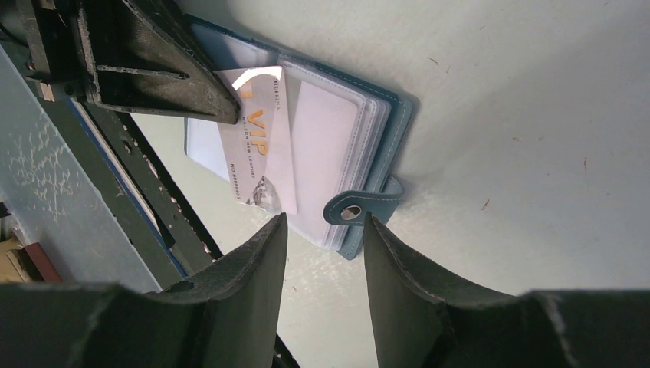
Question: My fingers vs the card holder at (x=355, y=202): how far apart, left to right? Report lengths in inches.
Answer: right by 0.5

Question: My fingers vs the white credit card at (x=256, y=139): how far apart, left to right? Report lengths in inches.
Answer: left by 1.6

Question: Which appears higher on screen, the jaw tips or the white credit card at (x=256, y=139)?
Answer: the white credit card at (x=256, y=139)

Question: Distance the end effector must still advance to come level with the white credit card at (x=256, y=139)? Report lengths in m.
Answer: 0.065

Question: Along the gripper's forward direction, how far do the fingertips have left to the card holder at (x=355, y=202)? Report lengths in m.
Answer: 0.006

